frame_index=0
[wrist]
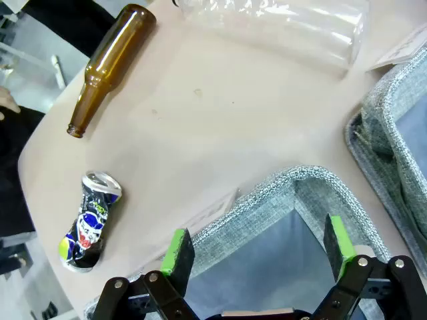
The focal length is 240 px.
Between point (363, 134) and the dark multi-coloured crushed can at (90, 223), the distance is thirty-one centimetres.
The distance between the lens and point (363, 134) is twenty-one centimetres.
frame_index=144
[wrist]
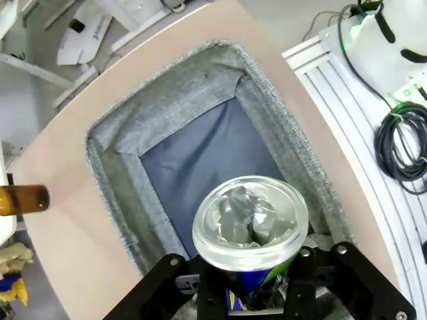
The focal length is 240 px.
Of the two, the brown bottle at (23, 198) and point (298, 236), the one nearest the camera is point (298, 236).
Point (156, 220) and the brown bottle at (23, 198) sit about twenty-six centimetres from each other.
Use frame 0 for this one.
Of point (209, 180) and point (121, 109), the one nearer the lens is point (209, 180).
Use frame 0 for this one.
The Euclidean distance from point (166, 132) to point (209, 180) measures eight centimetres.
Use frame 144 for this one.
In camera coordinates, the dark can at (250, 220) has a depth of ten centimetres.
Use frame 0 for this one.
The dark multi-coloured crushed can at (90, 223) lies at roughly twenty-five centimetres from the camera.
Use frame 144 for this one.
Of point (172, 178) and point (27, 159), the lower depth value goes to point (172, 178).
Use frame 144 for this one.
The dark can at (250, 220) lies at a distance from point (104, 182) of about twenty-two centimetres.
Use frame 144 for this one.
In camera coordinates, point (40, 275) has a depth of one hundred forty-seven centimetres.
